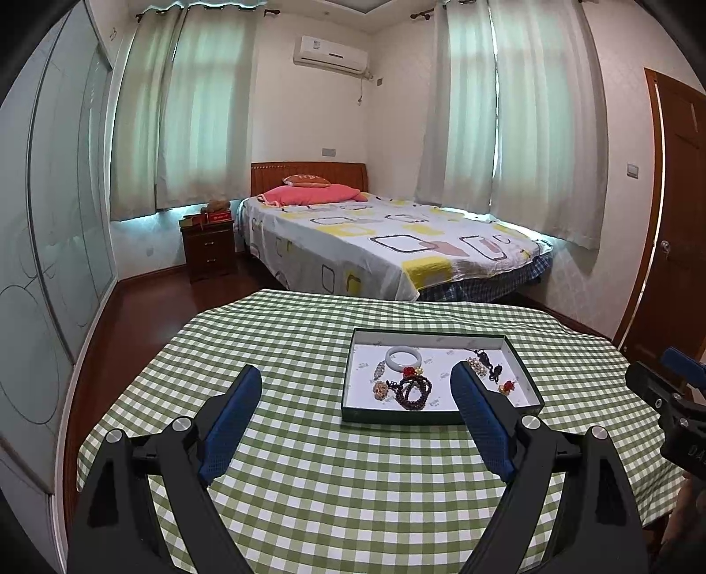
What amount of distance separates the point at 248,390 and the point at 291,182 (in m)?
2.497

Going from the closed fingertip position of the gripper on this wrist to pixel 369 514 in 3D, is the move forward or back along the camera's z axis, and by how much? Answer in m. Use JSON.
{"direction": "forward", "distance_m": 0.106}

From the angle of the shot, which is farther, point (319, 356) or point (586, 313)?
point (586, 313)

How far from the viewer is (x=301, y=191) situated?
7.215ft

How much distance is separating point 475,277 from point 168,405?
3.516ft

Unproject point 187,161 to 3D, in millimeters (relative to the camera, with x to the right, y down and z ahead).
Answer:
(-1472, -1165, 1809)

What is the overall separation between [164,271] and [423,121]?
111.92 inches

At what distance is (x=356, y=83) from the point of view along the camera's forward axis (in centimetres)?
247.1

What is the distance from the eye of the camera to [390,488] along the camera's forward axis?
0.270 m

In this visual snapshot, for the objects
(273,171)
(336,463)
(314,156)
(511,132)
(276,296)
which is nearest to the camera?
(336,463)

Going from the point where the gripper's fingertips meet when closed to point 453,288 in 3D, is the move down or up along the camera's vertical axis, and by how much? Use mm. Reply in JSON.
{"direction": "up", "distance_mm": 58}

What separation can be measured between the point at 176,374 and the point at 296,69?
301.4 centimetres

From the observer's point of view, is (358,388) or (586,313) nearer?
(358,388)

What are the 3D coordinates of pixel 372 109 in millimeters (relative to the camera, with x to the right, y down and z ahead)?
(192, -2165, 2616)

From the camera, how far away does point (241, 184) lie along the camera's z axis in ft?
7.104

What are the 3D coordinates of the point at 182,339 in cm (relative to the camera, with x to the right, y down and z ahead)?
(-39.1, 10.0, 51.5)

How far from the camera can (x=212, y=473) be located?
0.062 m

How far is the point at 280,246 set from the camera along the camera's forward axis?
59.58 inches

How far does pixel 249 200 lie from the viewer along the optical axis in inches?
86.14

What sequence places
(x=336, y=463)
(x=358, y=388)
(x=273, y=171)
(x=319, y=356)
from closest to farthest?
(x=336, y=463)
(x=358, y=388)
(x=319, y=356)
(x=273, y=171)

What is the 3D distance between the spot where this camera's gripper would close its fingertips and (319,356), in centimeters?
39.5

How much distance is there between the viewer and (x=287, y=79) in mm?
2056

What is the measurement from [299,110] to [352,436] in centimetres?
295.3

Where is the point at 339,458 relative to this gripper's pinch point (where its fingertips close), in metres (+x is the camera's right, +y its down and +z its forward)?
(-0.022, 0.181, 0.180)

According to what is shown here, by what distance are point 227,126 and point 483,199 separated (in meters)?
2.308

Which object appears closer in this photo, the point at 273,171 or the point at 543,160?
the point at 543,160

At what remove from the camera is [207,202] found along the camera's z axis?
207.5 centimetres
